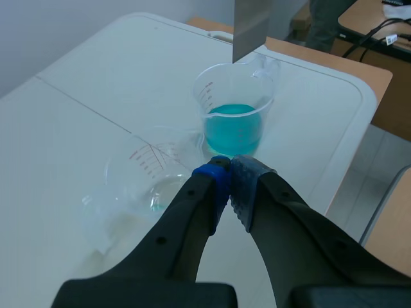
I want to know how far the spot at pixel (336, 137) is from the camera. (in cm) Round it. The camera is 33 centimeters from the spot at pixel (336, 137).
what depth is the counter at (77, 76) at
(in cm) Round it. Approximately 44 centimeters.
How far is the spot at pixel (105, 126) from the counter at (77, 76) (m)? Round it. About 0.14 meters.
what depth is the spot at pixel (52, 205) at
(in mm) It's roughly 313 millimeters from the lens.
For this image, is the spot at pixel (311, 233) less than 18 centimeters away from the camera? Yep
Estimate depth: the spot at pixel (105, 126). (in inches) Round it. Estimated at 15 inches.
